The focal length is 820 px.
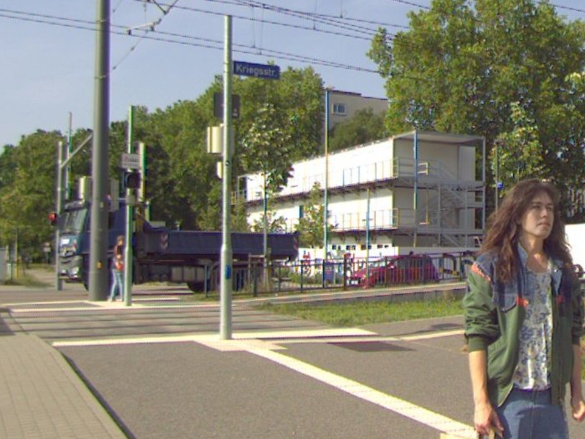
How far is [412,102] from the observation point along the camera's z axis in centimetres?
6399

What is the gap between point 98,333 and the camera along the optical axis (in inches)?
547

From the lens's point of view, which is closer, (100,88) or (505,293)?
(505,293)

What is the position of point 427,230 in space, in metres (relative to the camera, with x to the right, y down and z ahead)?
(8.15, 0.67, 49.48)

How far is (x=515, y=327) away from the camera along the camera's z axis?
10.3 ft

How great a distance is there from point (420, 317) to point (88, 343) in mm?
6932

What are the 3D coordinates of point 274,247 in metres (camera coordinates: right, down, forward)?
(-0.62, 1.09, 33.59)

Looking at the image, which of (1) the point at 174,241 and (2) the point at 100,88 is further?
(1) the point at 174,241

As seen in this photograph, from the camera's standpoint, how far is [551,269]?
10.7 feet

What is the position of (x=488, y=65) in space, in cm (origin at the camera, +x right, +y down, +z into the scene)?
(1492, -1130, 6163)

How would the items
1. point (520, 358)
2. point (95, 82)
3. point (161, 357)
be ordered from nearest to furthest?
point (520, 358)
point (161, 357)
point (95, 82)

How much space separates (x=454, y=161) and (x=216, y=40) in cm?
4141

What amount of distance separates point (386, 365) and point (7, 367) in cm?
394

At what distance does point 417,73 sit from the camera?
6150 centimetres

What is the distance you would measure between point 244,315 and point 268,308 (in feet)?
6.93

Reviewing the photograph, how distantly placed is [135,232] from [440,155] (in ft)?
85.0

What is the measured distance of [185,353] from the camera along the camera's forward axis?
10.3 m

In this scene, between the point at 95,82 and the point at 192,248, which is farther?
the point at 192,248

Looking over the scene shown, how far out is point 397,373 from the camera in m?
9.07

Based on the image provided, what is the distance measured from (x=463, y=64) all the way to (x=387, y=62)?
1150cm

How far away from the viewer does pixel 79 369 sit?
30.1ft

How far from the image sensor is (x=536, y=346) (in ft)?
10.4

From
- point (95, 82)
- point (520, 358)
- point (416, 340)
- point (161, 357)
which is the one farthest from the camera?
point (95, 82)
